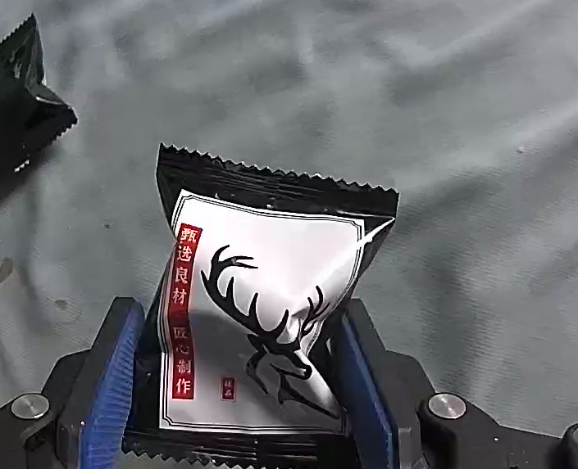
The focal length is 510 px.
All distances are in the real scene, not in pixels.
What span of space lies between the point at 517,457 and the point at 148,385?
71 mm

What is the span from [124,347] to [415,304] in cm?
13.0

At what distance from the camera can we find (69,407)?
73 mm

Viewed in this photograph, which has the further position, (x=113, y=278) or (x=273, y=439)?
(x=113, y=278)

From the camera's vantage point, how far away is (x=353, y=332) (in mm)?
100

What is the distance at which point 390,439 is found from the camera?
7.4 cm

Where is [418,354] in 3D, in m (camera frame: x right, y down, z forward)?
(0.051, 0.048, 0.193)

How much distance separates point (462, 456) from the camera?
0.222 ft

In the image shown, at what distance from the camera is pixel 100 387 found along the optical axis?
3.13 inches

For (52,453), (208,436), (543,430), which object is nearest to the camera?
(52,453)

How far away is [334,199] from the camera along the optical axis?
10.4 centimetres

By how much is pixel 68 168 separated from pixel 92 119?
2.5 centimetres

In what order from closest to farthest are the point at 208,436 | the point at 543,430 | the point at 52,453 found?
the point at 52,453 < the point at 208,436 < the point at 543,430

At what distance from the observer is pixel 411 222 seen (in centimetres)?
19.9

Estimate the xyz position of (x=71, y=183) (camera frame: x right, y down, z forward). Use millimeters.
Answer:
(-97, -22, 211)

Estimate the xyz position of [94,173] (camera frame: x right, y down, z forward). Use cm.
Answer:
(-8.6, -2.6, 21.2)

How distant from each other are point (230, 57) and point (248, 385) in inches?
6.37

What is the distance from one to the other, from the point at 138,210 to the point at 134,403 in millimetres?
125

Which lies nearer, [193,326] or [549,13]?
[193,326]

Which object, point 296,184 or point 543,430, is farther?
point 543,430

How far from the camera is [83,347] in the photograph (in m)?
0.202

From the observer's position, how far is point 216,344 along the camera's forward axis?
0.320 ft

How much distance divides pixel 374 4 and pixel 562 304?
15.7cm
